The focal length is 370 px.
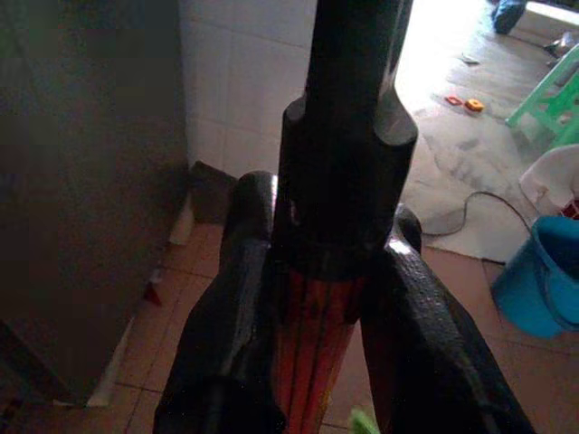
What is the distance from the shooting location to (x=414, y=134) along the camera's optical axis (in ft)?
0.20

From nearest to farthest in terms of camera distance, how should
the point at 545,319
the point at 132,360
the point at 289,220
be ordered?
1. the point at 289,220
2. the point at 132,360
3. the point at 545,319

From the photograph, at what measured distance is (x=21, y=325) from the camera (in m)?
0.40

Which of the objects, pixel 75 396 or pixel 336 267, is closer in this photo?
pixel 336 267

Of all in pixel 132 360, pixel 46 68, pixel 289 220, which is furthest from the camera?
pixel 132 360

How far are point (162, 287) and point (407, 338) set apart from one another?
2.667 ft

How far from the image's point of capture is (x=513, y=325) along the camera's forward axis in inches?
37.18

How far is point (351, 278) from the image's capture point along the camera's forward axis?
2.95 inches

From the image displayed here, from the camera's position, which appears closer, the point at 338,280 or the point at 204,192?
the point at 338,280

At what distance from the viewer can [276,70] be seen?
772 mm

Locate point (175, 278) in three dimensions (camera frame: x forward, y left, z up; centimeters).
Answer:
(82.4, 25.9, -14.1)

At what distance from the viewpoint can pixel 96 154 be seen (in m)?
0.47

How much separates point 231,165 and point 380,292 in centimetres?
90.4

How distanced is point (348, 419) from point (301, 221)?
0.74 m

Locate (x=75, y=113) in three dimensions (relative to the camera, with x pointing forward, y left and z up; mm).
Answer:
(417, 245, 116)

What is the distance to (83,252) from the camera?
48.5cm

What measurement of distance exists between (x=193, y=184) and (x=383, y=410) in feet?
2.95

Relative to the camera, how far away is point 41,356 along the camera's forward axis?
0.44 meters

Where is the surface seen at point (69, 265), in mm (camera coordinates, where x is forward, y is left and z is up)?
(459, 278, -62)

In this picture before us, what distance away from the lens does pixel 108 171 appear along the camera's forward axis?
0.51m

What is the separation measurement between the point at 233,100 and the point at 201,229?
320 millimetres

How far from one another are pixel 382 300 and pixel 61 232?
461 millimetres

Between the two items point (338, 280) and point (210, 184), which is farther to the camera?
point (210, 184)
